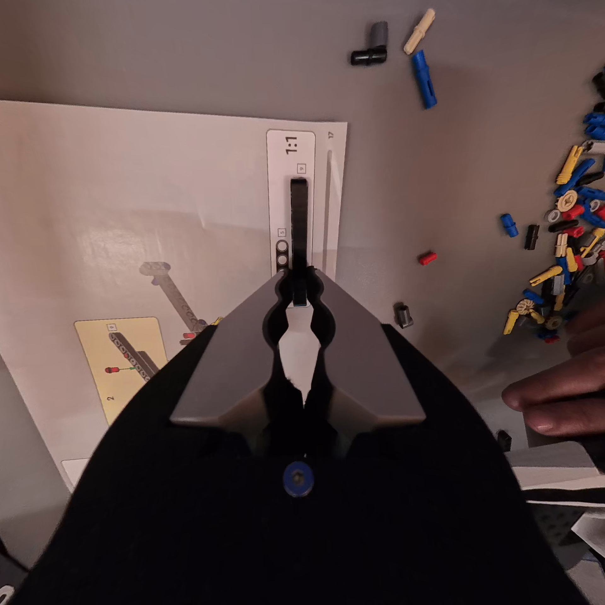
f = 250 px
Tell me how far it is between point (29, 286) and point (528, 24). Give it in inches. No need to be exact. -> That's roughly 11 in.
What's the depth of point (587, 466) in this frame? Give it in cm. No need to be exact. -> I'd estimate 12 cm.
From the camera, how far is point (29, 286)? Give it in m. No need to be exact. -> Around 0.13 m.
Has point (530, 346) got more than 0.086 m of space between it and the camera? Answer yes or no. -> Yes.
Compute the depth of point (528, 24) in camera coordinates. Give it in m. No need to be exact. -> About 0.13 m from the camera.
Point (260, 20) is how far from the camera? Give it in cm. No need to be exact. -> I'd estimate 11 cm.
